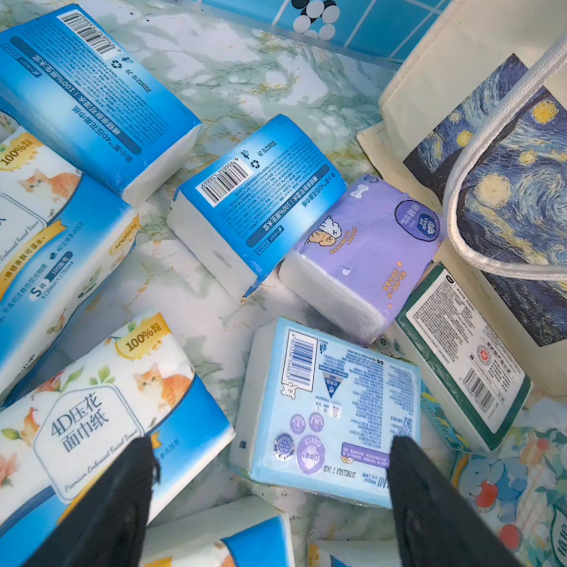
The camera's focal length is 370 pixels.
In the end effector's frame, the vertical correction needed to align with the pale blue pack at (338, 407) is 13.4 cm down.
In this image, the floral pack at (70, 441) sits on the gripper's left.
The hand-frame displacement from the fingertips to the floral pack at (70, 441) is 9.9 cm left, 8.2 cm down and 6.6 cm forward.
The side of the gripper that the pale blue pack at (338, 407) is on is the right.
